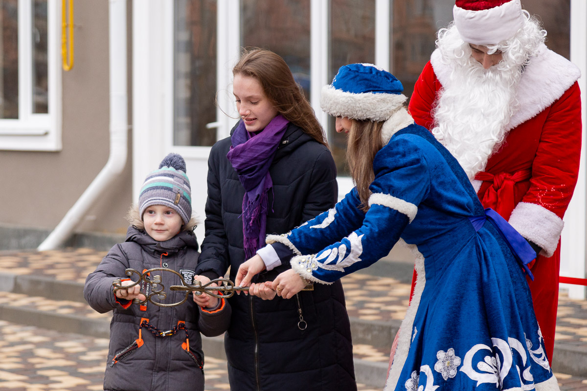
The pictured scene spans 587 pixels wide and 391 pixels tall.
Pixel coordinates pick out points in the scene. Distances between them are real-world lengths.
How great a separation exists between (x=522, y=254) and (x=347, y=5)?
8.13 meters

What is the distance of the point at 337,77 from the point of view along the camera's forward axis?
169 inches

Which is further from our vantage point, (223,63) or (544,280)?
(223,63)

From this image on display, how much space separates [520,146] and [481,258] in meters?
0.86

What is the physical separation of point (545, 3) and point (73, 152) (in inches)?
274

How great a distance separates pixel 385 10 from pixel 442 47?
6.59 meters

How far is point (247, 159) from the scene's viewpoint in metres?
4.97

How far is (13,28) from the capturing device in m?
17.0

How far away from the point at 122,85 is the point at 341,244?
10.5 metres

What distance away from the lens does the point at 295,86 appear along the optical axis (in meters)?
5.23

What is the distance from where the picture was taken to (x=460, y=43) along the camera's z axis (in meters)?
4.97

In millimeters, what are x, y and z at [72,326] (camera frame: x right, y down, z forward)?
(-1772, 1051, 10739)

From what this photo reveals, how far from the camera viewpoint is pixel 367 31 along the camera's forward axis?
39.1ft

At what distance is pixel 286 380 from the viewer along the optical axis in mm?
5021

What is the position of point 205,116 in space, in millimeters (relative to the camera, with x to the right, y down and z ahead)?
(-920, -829, 13987)

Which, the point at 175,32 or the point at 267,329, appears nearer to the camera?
the point at 267,329

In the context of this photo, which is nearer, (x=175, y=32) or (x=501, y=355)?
(x=501, y=355)

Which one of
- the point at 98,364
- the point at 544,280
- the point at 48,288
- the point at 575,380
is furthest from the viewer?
the point at 48,288

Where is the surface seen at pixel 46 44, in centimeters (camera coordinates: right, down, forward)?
(-305, -186, 1652)

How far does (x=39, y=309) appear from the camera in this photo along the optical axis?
11290mm

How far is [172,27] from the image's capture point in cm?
1412

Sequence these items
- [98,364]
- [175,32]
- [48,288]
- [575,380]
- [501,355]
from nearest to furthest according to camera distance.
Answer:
[501,355], [575,380], [98,364], [48,288], [175,32]

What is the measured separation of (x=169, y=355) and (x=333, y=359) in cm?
64
